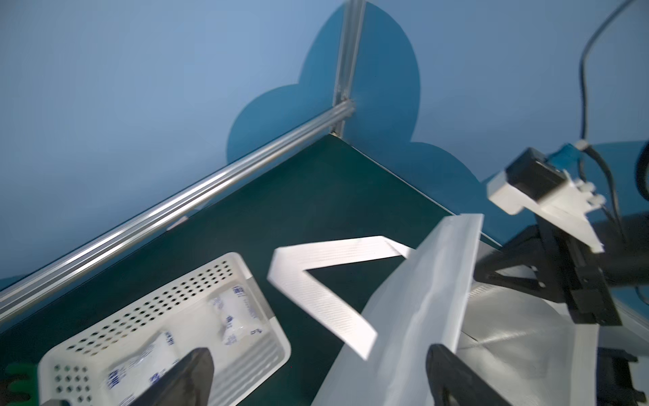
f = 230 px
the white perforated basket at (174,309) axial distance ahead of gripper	238 millimeters
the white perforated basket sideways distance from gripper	Left 269 millimeters
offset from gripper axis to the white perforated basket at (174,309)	Left 269 millimeters, down 243 millimeters
